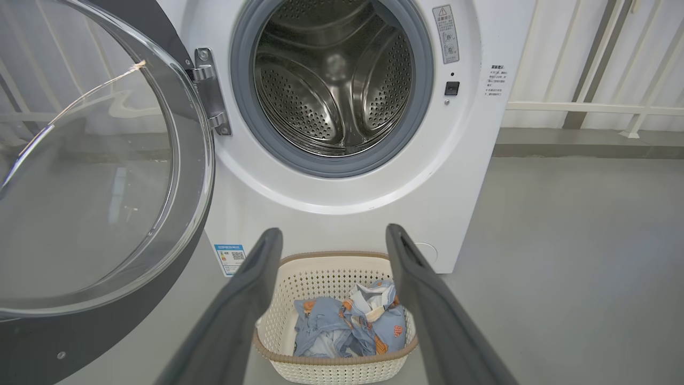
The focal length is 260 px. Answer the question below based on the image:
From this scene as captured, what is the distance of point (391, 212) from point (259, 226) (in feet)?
0.911

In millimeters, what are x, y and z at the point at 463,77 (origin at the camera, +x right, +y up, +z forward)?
(195, 176, 417)

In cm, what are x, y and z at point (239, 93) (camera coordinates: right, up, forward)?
(-16.2, 15.1, 41.9)

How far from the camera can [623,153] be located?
3.798ft

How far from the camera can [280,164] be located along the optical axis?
0.495m

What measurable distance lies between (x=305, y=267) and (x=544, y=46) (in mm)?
1346

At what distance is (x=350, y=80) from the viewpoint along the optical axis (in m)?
0.649

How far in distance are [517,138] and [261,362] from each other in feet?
4.550

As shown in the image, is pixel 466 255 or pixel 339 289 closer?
pixel 339 289

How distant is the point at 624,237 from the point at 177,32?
1207 mm

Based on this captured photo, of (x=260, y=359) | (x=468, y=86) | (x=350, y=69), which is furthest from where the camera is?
(x=350, y=69)

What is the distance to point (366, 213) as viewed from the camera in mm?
547

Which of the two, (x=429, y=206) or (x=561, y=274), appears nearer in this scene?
(x=429, y=206)

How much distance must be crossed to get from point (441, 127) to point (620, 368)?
0.570 metres

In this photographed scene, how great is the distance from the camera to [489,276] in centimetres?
65.5

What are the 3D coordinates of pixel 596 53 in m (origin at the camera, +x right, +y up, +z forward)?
(1.116, 0.591, 1.087)

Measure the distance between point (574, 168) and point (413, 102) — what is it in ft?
3.775

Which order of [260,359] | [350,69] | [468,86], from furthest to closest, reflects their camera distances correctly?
[350,69]
[260,359]
[468,86]

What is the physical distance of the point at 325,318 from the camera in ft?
1.641

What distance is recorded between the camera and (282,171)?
0.506m

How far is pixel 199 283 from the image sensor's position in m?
0.656

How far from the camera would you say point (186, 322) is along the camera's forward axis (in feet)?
1.845

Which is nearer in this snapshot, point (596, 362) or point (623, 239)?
point (596, 362)
